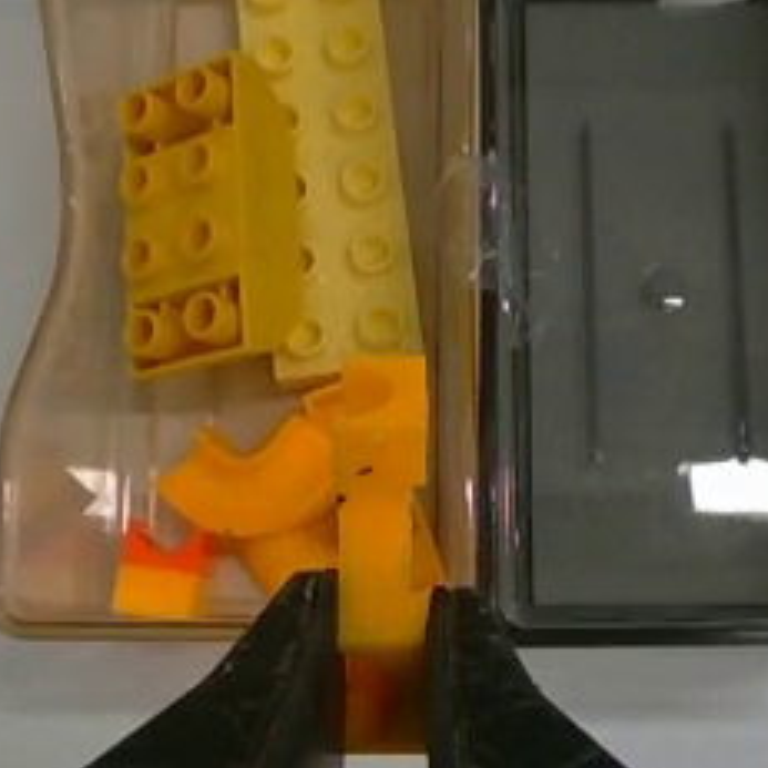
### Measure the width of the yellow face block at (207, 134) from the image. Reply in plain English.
Best guess: 1.4 inches.

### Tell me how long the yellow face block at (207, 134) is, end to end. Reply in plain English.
I'd put the yellow face block at (207, 134) at 2.4 inches.

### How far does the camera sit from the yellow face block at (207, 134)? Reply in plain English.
It's 10.4 inches away.

